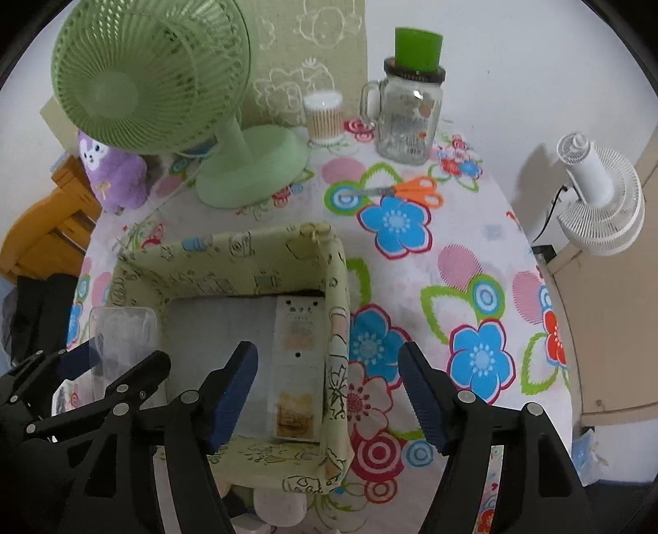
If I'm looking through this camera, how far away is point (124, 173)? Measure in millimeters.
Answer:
283
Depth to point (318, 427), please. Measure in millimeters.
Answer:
172
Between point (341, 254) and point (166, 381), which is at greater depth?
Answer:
point (166, 381)
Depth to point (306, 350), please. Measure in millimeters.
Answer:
198
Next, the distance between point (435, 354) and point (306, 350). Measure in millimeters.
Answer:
118
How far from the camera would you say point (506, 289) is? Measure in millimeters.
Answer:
230
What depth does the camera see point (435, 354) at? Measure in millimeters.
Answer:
213
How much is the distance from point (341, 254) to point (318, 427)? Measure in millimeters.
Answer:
131
